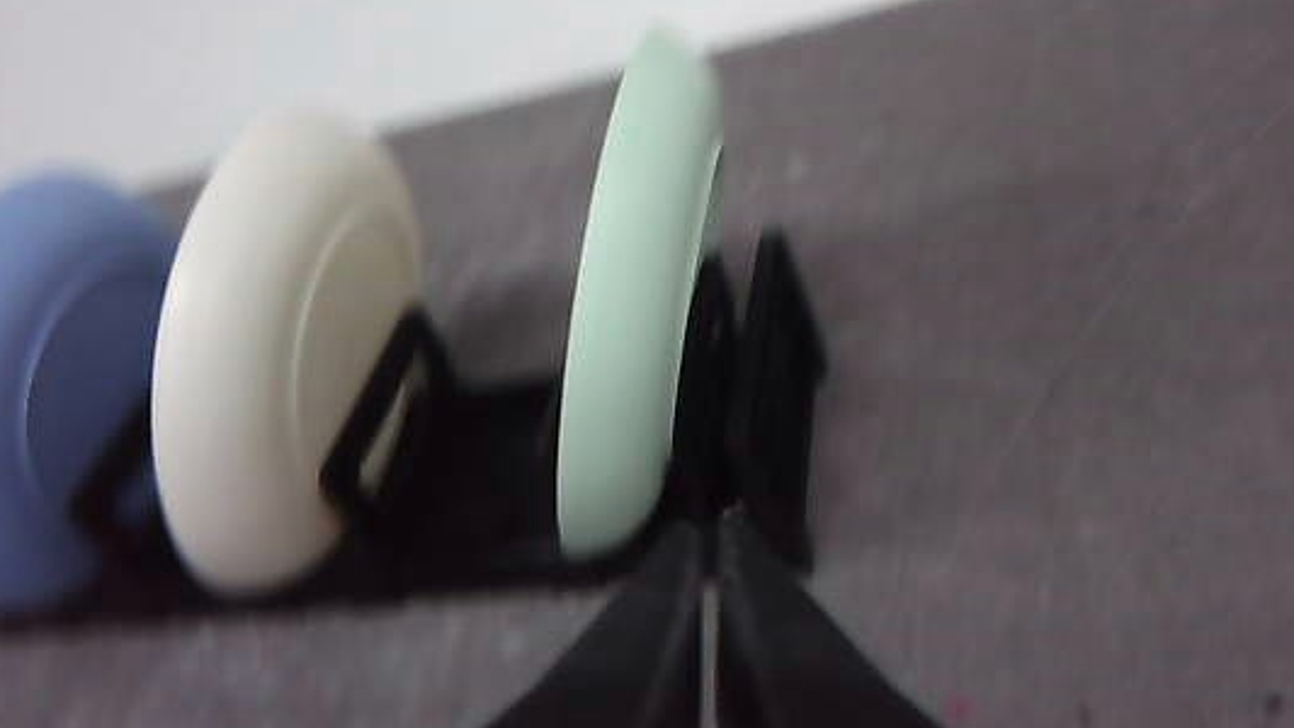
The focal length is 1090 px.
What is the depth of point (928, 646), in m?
0.371
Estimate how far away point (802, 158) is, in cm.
63.3
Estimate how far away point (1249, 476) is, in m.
0.383
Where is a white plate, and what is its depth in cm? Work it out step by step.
Pixel: (292, 282)
Endpoints: (197, 577), (346, 130)
Size in the image = √((346 - 197)² + (577 - 130)²) = 471 px
True size ≈ 18.0 cm
Distance = focal length · true size / size in the image = 1090 · 18.0 / 471 = 41.7 cm
